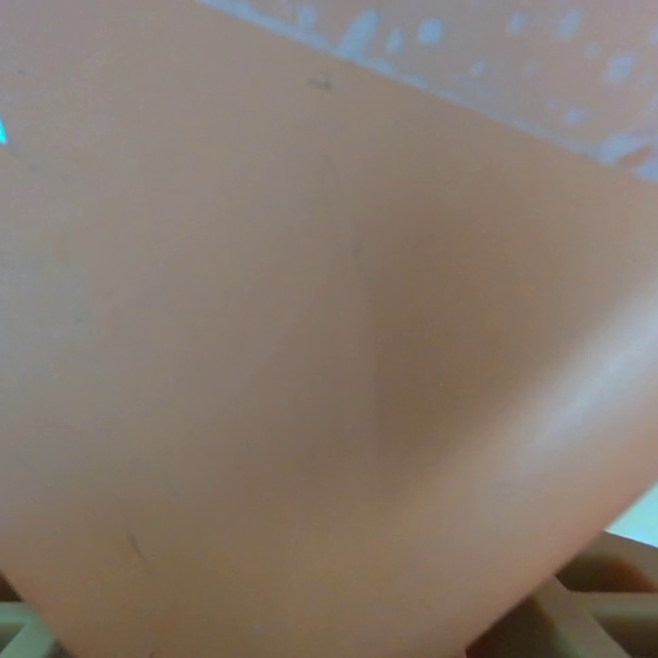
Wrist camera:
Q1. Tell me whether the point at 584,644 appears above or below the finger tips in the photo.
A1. Below

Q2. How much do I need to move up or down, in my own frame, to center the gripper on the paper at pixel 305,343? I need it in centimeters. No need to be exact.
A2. 5cm up

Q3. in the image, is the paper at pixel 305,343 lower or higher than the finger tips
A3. Higher

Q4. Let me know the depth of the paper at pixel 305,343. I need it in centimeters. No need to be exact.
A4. Around 4cm

